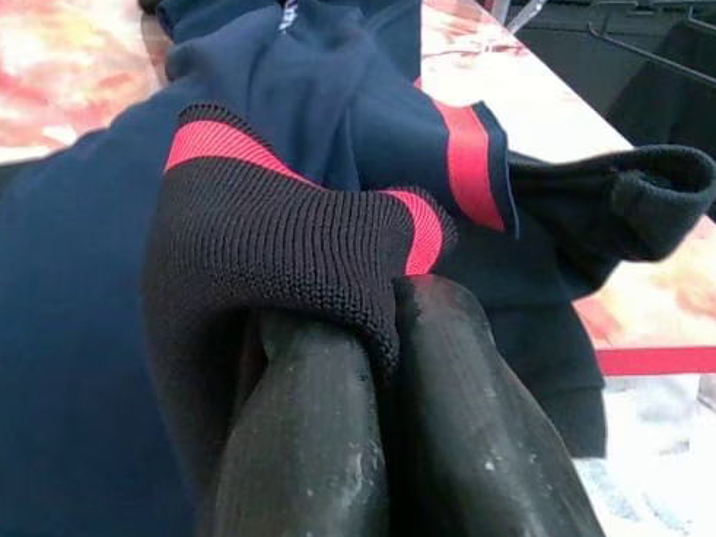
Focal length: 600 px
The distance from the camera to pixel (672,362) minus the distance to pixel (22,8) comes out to -19.6 cm.
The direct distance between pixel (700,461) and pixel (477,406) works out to 125.6 cm.
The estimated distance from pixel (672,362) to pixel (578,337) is 5.7 cm.
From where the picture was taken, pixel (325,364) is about 6.0 cm away.
